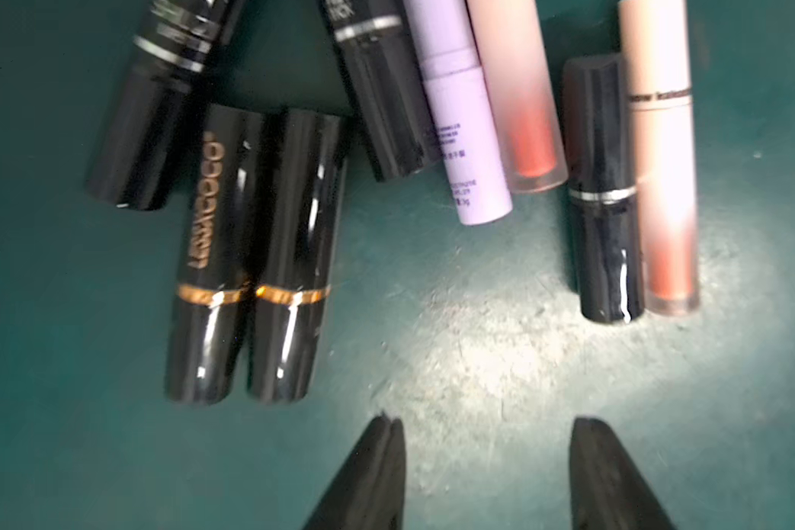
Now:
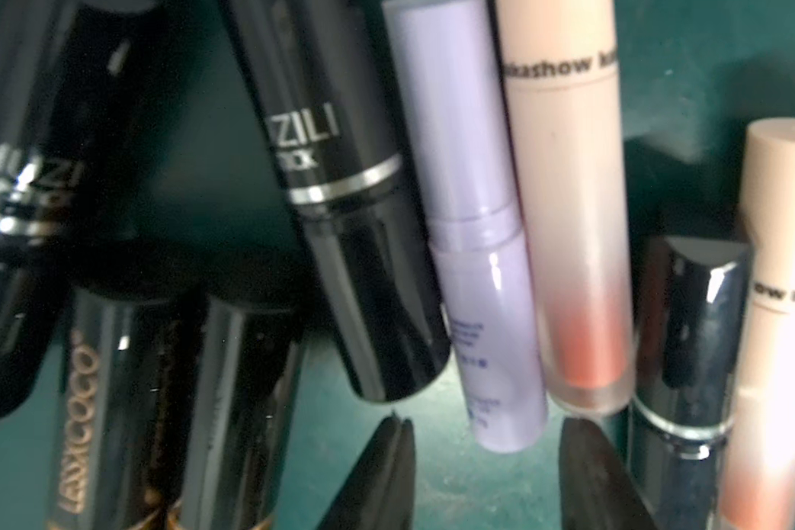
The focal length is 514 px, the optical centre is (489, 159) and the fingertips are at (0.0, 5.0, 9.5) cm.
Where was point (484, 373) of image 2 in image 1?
[464, 161]
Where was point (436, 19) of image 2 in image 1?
out of view
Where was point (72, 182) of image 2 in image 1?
[210, 37]
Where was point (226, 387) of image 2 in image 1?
[302, 167]
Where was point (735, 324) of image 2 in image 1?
[618, 112]
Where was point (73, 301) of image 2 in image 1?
[207, 114]
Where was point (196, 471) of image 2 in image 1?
[280, 237]
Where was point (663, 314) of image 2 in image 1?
[577, 110]
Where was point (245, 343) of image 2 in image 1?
[313, 135]
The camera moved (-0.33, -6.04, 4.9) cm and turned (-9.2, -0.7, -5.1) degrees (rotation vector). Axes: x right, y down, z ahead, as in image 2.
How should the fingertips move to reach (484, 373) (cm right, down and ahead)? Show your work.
Match in image 1: (464, 161)
Lens distortion: small
Without the rotation = (464, 161) rotated by (9.2, 0.7, 5.1) degrees = (474, 76)
Disparity in y = 76 − 373 = -297 px
Pixels from centre = 76 − 159 = -83 px
Depth = (focal length × move down − pixels from centre × move ahead) ÷ disparity = (514 × (-6.04) − (-83) × 4.9) ÷ (-297) = (-3104.56 − (-406.7)) ÷ (-297) = -2697.86 ÷ (-297) = 9.1 cm
Right of the camera ≈ -0.1 cm
Down from the camera ≈ 3.6 cm
From the fingertips = (right, down, depth) − fingertips = (-0.1, 3.6, 9.1) − (0.0, 5.0, 9.5) = (-0.1, -1.4, -0.4) cm
Between the fingers? maybe
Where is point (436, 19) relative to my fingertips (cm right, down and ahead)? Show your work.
Match in image 1: out of view, so can't triangulate
Depth ≈ 7.9 cm
Right of the camera ≈ -0.8 cm
Down from the camera ≈ -2.0 cm
From the fingertips = (right, down, depth) − fingertips = (-0.8, -2.0, 7.9) − (0.0, 5.0, 9.5) = (-0.8, -7.0, -1.6) cm
Between the fingers? no
